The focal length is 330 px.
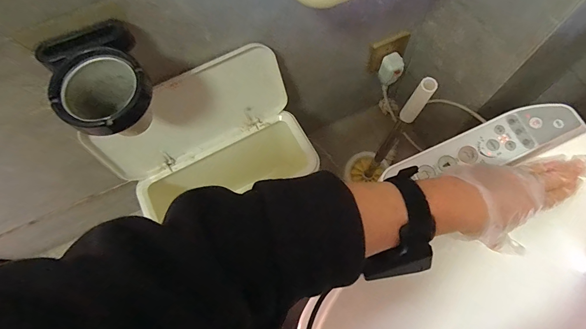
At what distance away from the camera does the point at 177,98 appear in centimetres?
52.1

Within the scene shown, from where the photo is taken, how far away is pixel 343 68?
0.70 meters

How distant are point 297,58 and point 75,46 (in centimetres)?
35.3

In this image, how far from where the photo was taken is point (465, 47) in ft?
1.94

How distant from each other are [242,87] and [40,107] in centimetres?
27.3

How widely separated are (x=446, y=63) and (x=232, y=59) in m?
0.44

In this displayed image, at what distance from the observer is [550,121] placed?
1.307 feet

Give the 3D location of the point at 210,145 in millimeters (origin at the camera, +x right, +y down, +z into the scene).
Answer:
(-148, -34, 604)

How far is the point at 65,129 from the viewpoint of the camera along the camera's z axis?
1.644 ft

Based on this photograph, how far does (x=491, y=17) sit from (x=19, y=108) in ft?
2.25

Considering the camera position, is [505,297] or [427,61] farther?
[427,61]

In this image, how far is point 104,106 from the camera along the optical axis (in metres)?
0.42

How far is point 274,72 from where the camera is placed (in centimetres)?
55.1

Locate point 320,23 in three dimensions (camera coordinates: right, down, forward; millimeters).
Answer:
(46, -236, 548)

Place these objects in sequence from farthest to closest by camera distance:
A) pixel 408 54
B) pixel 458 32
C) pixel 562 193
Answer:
1. pixel 408 54
2. pixel 458 32
3. pixel 562 193

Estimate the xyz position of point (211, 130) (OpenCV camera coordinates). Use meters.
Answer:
(-0.143, -0.061, 0.588)

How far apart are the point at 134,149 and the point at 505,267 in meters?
0.56

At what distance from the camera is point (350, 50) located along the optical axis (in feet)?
2.15

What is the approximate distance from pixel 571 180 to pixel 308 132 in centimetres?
62.4

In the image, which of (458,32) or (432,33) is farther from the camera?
(432,33)

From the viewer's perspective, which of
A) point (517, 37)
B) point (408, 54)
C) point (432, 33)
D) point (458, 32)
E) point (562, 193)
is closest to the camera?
point (562, 193)

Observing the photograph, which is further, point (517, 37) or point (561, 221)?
point (517, 37)

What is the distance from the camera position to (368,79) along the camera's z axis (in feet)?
2.50
